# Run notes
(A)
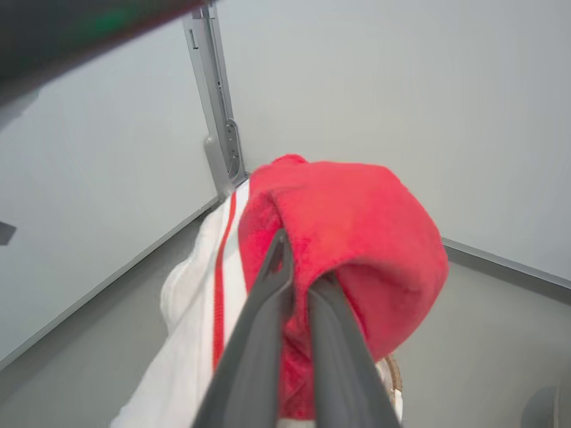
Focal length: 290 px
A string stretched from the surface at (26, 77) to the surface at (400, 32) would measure 54 cm.
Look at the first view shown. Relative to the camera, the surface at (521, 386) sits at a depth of 47 cm.
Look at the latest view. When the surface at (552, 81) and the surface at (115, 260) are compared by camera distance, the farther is the surface at (115, 260).
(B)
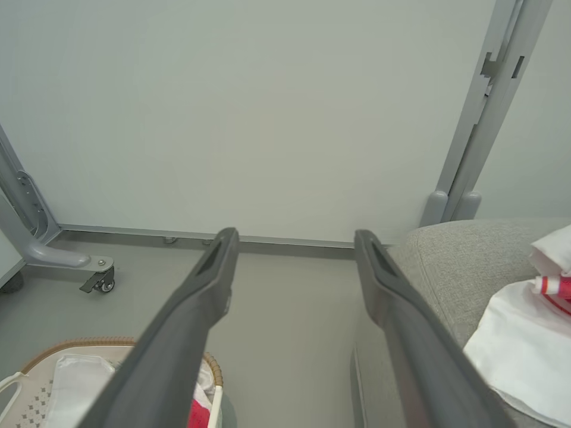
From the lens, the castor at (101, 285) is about 65 cm away.
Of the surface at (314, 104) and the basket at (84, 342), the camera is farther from the surface at (314, 104).
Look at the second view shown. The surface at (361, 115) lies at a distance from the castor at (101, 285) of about 66 cm.
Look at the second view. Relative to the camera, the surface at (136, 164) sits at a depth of 63 cm.
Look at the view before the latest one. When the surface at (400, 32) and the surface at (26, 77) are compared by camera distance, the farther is the surface at (400, 32).
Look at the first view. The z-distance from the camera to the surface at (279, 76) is 63 cm.
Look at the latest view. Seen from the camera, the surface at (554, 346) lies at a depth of 20 cm.
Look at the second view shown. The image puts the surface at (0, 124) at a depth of 60 cm.
